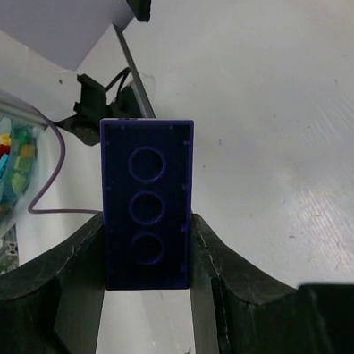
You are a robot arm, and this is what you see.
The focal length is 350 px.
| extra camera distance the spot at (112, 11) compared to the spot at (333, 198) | 37.1 centimeters |
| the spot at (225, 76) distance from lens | 51.0 centimeters |
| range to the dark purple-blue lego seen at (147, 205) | 12.5 centimeters |
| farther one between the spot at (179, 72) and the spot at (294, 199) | The spot at (179, 72) |
